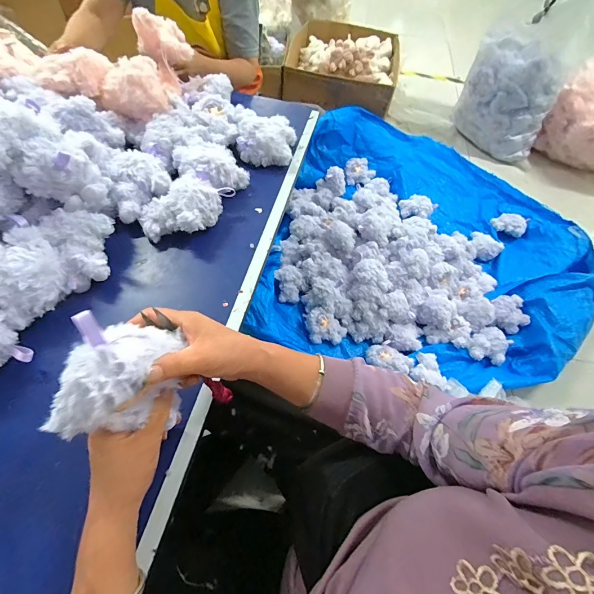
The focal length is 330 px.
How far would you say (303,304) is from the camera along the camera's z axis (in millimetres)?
1089

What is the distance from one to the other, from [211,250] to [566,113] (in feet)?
5.66

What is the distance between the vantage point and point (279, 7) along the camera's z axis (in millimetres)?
1464

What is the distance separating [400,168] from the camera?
1338 mm

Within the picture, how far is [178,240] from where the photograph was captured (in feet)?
1.75

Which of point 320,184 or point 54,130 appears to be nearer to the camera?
point 54,130

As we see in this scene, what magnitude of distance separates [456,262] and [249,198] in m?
0.89

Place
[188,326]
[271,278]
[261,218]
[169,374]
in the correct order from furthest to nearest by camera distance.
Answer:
[271,278] > [261,218] > [188,326] > [169,374]

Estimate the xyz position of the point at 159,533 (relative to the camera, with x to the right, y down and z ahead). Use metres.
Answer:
(-0.144, 0.246, 0.336)

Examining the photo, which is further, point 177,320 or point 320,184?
point 320,184

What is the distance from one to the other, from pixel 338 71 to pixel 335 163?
16.22 inches

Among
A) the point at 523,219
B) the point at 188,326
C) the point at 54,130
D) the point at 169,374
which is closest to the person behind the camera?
the point at 169,374

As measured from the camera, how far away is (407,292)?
1067mm

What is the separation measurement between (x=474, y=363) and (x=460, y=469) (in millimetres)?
812

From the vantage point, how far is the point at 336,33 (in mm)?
1551

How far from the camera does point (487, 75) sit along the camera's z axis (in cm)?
138.0

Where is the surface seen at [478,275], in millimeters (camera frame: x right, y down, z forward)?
(636, -76, 1170)

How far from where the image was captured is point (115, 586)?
27.3 centimetres

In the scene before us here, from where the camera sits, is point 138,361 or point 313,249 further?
point 313,249

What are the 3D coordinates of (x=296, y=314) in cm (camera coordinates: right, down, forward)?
(-0.4, 5.8, 108.6)

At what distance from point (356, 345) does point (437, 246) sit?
456 millimetres

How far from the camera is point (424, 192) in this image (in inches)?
54.12

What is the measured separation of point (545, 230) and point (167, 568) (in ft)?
5.03
